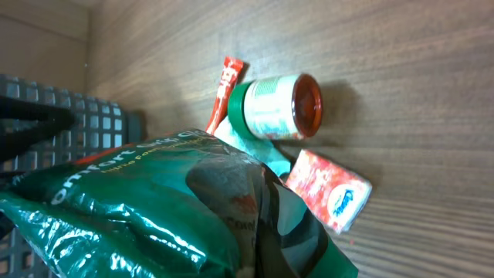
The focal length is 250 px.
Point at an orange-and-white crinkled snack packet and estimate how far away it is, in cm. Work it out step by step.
Location: (333, 190)
Opposite edges: (293, 170), (359, 211)
Size in the image = √((359 - 293)² + (211 - 170)²) = 78 px
Physical size ≈ 7.3 cm
Distance = focal length · physical size / size in the image = 250 · 7.3 / 78 = 23.4 cm
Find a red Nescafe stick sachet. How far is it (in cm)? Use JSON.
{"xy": [234, 65], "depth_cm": 35.3}
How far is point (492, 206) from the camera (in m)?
0.18
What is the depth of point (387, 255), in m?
0.23
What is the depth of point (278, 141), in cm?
31.0
